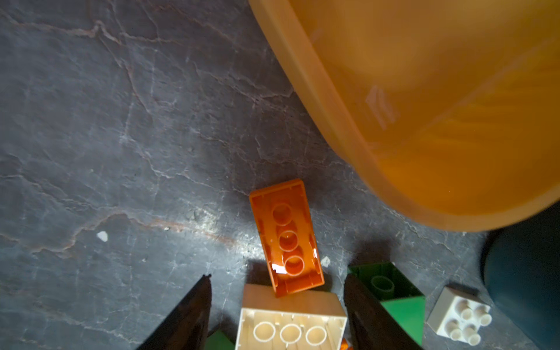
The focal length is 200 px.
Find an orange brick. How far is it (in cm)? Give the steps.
Location: (278, 203)
Opposite edges: (274, 185), (302, 290)
Size in pixels = √((302 − 274)² + (290 − 185)²) = 109 px
Physical size ≈ 6.6 cm
Distance = focal length × physical size ÷ size in pixels = 200 × 6.6 ÷ 109 = 12.1 cm
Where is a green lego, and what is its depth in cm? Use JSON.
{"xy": [391, 288], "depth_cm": 12.0}
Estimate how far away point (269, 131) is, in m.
0.12
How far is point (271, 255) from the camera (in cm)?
11.9
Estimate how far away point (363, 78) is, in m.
0.11
